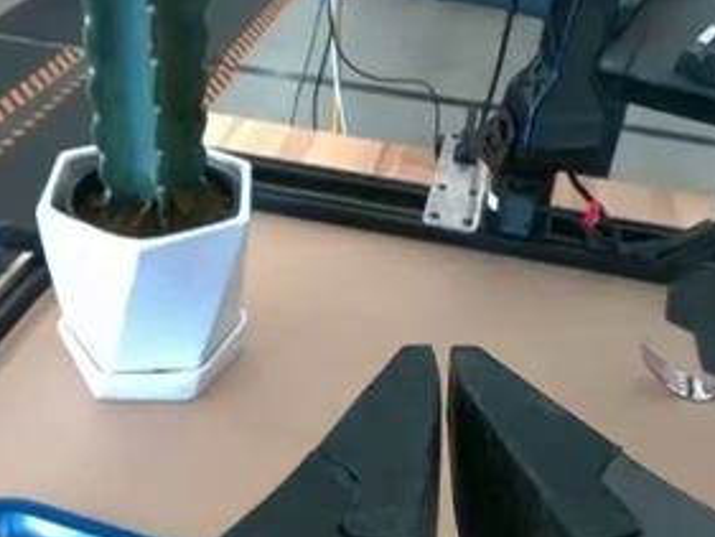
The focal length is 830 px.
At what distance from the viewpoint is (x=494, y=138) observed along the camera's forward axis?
0.75m

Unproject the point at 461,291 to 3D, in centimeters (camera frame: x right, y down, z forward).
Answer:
(9.3, 2.0, 73.9)

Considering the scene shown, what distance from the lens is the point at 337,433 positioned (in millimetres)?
78

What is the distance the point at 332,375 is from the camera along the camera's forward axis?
0.64 meters

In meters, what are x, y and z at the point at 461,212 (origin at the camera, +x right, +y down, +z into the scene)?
(0.102, -0.055, 0.804)

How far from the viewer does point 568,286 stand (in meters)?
0.76

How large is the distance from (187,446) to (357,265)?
0.832 feet

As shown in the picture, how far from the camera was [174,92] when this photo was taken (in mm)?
503

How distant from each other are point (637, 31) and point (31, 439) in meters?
0.97

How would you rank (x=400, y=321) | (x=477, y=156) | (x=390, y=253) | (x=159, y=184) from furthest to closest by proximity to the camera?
1. (x=477, y=156)
2. (x=390, y=253)
3. (x=400, y=321)
4. (x=159, y=184)

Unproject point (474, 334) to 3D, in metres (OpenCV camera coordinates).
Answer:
(0.097, 0.055, 0.690)

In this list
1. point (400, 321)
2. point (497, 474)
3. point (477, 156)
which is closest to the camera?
point (497, 474)

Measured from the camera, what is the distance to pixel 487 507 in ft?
0.27

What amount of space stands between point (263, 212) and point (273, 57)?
8.999ft

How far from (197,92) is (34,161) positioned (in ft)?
7.58

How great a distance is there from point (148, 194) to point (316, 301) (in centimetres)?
21.1

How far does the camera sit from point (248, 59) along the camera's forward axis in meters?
3.37

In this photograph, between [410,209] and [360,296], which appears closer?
[360,296]

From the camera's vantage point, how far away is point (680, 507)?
0.211 feet

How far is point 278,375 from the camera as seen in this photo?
63.0 cm

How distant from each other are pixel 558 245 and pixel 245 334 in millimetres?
315

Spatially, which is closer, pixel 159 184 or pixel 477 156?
pixel 159 184
